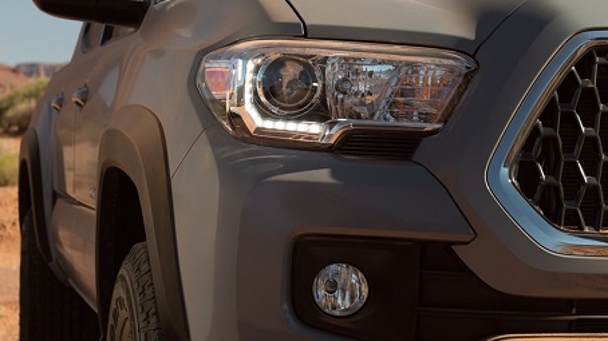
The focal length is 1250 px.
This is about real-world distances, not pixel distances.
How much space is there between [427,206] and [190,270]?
49cm

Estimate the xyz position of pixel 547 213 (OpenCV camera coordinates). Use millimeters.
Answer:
(427, 75, 2217)

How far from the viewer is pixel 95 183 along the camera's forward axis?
11.3ft

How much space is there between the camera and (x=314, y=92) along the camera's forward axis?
2.32m

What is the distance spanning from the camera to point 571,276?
2.16 meters

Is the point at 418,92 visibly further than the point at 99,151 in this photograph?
No

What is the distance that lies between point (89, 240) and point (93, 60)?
0.75 metres

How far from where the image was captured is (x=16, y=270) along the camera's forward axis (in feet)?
35.4

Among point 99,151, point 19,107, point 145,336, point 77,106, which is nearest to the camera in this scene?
point 145,336

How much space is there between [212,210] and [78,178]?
5.65 ft

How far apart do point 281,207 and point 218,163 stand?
0.18 metres

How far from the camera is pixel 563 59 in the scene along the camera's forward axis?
2.22m

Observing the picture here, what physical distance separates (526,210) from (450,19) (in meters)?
0.42

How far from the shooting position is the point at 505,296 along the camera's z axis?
7.26 feet

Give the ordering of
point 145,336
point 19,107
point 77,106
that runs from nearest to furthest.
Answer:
point 145,336, point 77,106, point 19,107

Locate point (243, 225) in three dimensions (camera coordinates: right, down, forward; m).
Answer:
(-0.11, 0.10, 2.21)

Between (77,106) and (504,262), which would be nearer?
(504,262)

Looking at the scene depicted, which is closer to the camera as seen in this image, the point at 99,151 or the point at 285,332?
the point at 285,332

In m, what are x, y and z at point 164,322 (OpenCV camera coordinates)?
(-0.28, 0.31, 2.50)

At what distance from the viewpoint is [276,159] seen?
2.24m

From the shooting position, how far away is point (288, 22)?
234 centimetres

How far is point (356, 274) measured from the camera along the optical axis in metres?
2.24

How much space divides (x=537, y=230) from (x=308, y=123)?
449 millimetres
